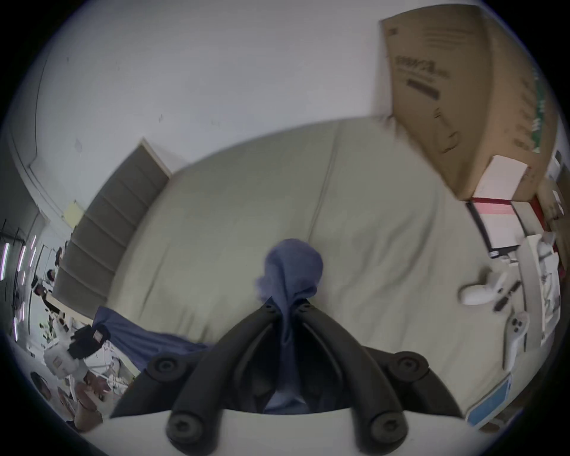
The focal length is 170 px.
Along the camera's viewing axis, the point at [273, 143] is 71.2 cm out.
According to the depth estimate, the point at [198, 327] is 31.2 cm from the camera.
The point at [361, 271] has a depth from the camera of 28.5 cm.
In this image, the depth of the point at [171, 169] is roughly 106.2 cm.
